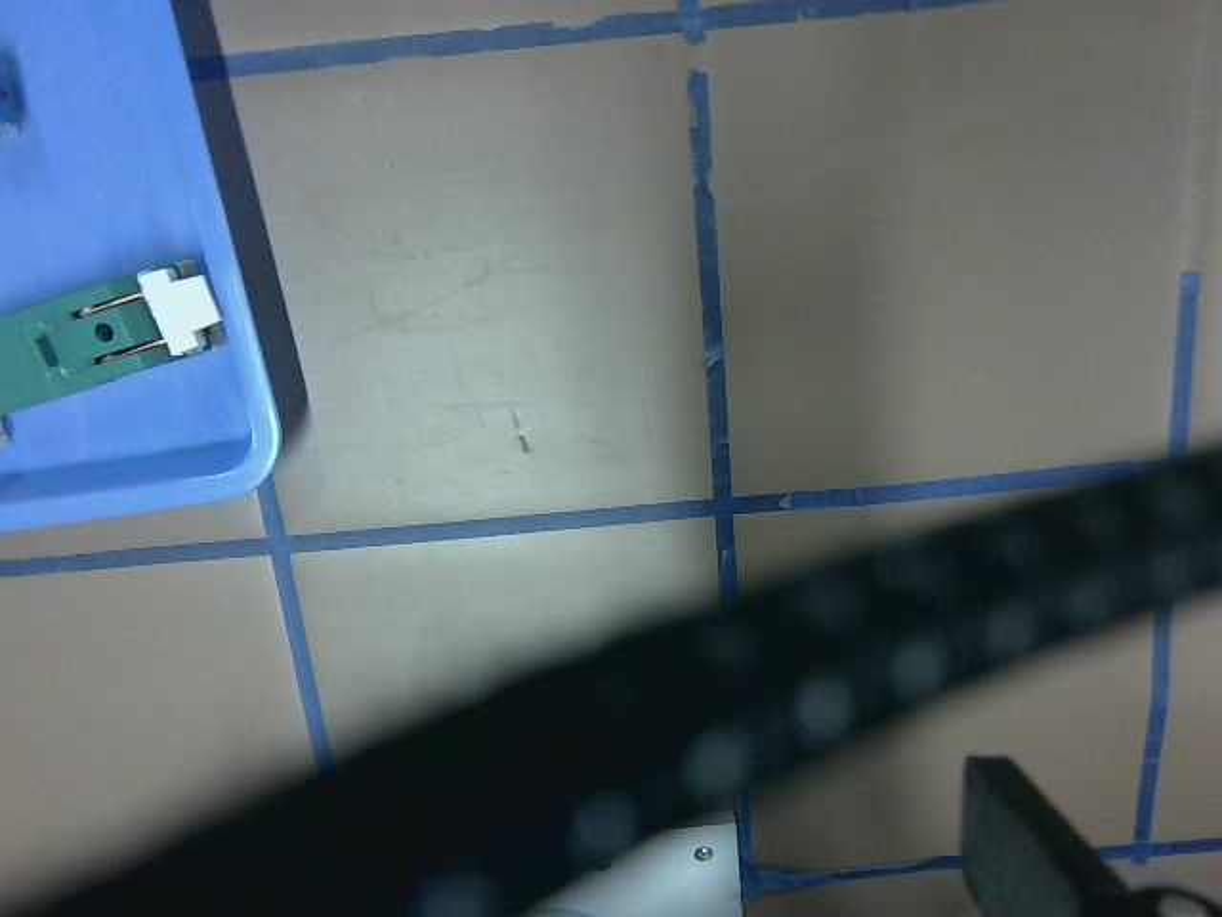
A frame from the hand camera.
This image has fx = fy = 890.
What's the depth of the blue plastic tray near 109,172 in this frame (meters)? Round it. 0.42 m
